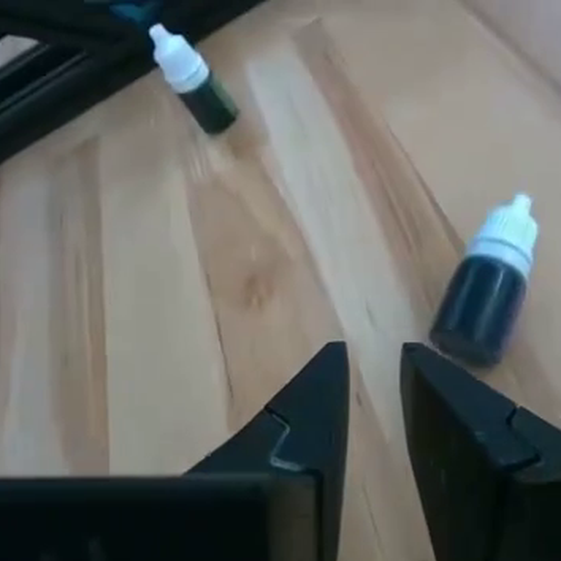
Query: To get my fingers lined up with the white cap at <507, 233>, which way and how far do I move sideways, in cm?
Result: Right 3.5 centimeters.
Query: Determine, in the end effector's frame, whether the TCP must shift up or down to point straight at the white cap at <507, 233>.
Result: Up.
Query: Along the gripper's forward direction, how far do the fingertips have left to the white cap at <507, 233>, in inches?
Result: 1.4 inches.
